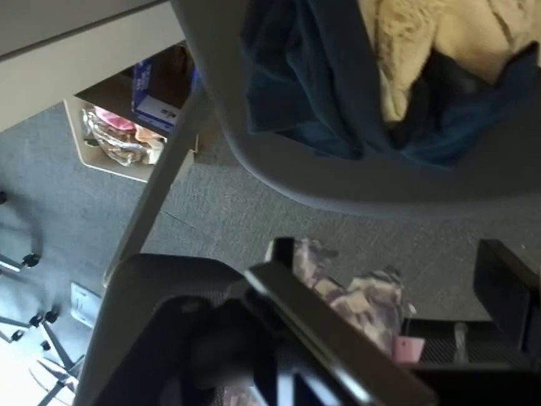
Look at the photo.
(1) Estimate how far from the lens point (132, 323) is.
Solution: 42.5 cm.
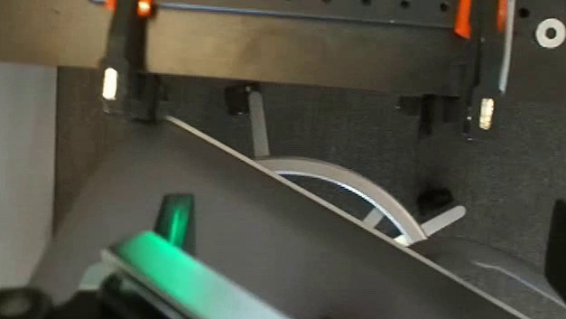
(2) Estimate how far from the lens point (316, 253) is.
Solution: 48.7 cm.
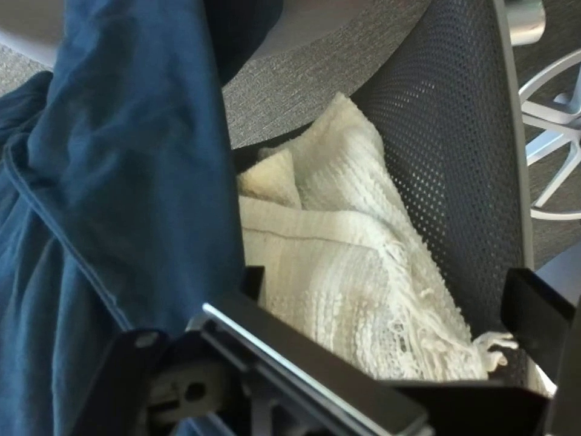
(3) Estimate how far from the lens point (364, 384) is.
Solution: 8.4 cm.
